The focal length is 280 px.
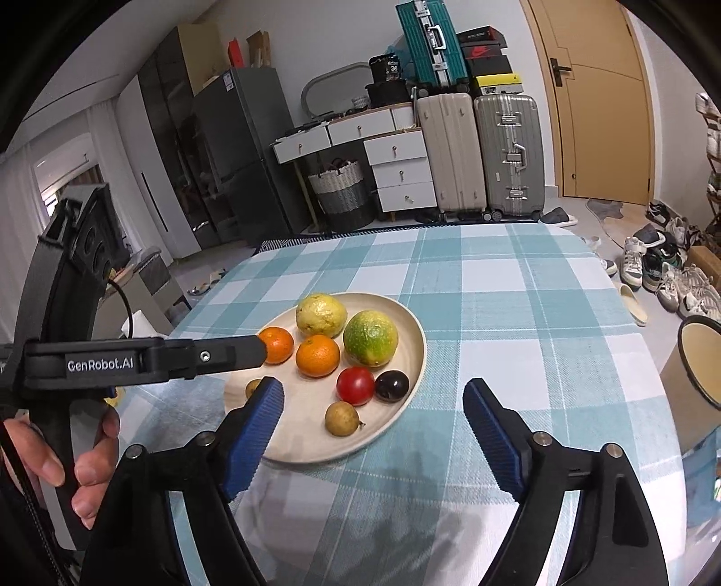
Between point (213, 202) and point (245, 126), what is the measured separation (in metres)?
0.92

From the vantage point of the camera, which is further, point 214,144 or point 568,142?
point 214,144

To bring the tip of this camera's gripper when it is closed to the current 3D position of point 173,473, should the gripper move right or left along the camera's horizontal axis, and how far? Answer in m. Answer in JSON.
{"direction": "left", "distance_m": 0.061}

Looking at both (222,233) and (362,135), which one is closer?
(362,135)

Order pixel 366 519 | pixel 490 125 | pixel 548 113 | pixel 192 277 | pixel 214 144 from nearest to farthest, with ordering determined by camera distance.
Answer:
pixel 366 519 < pixel 490 125 < pixel 548 113 < pixel 214 144 < pixel 192 277

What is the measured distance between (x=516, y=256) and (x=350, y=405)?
292 millimetres

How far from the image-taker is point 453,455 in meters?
0.17

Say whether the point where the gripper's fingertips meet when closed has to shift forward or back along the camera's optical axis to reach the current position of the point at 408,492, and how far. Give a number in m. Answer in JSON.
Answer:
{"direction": "forward", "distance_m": 0.026}

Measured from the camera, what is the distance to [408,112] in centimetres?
123.6

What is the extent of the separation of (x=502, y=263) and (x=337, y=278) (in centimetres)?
23.2

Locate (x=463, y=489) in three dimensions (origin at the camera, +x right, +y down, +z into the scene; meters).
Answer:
(0.059, 0.116, 0.147)

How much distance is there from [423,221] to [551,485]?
5.557ft

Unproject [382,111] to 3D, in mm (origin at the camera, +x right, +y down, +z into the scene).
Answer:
(47, -1112, 1242)

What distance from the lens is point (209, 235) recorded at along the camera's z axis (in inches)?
92.51

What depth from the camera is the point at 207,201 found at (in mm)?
2074

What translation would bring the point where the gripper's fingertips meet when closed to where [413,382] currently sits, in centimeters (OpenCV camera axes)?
(3.0, 1.9, 8.3)

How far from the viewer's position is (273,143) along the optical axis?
59.30 inches

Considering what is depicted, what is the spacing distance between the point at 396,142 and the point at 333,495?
1.60 m

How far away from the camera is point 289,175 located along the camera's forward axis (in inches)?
70.12

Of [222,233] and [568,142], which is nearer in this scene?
[568,142]

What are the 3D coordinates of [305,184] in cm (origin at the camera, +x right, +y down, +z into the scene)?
(-48.3, -90.5, 177.8)

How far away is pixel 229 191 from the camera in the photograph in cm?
182.1

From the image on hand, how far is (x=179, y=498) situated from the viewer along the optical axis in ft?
0.55

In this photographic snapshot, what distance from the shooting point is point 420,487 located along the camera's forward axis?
157mm

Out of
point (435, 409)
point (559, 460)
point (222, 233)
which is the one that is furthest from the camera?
point (222, 233)

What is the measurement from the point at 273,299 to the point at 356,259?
0.14m

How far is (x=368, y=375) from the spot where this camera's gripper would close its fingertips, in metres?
0.09
